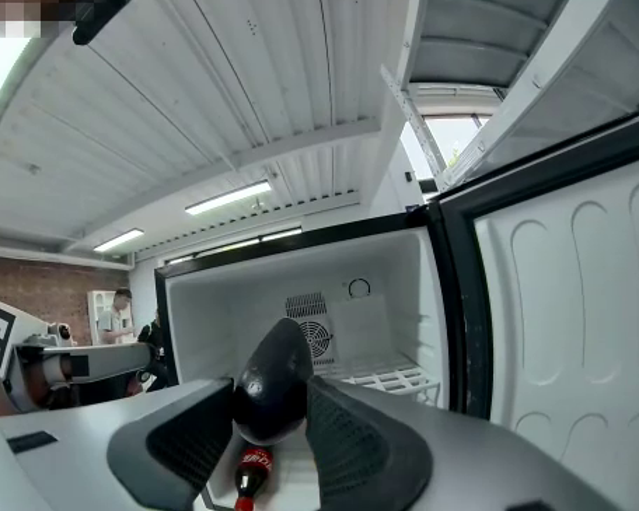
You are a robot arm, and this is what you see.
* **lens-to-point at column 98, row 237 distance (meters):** 2.37
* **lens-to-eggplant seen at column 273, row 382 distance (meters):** 0.09
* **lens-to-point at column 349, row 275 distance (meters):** 0.46
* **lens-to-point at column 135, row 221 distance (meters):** 2.62
